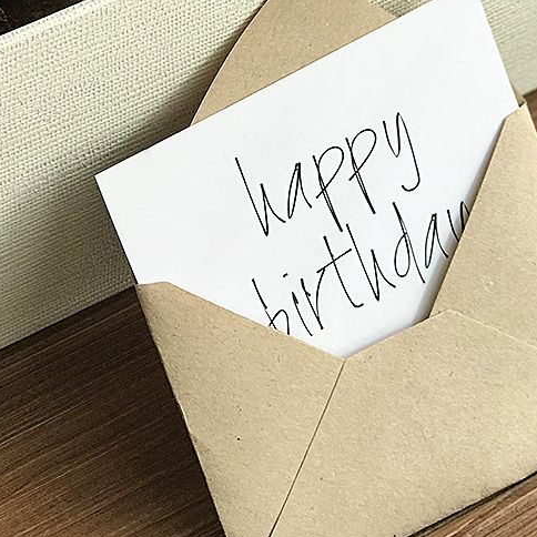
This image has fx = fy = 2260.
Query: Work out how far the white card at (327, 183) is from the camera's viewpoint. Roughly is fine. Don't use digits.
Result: six hundred thirty-five millimetres
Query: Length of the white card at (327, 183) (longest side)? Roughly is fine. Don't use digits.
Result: one hundred eighteen millimetres
